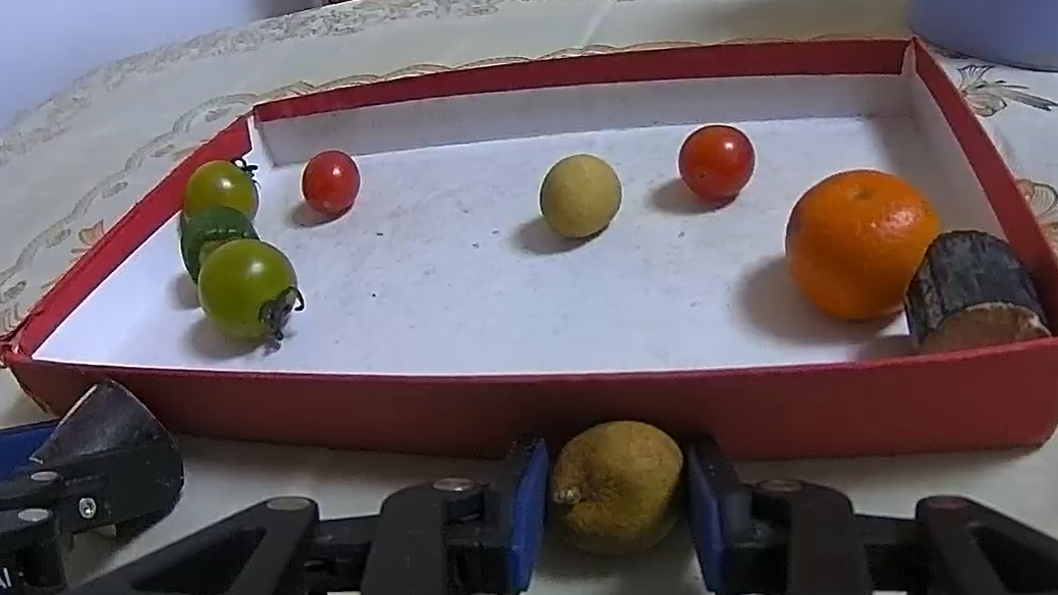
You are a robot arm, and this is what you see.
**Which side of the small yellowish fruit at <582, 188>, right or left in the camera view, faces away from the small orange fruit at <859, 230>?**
left

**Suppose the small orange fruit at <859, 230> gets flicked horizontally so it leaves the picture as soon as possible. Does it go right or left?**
right

